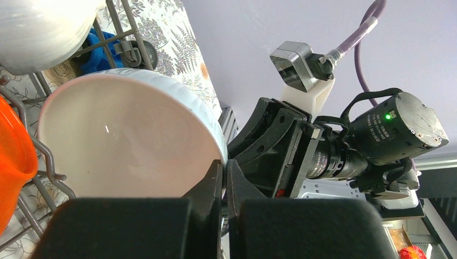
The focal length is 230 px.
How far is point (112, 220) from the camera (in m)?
0.032
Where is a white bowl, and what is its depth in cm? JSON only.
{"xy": [129, 140], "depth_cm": 18.3}
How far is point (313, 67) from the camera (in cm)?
20.4
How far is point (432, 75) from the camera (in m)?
0.562
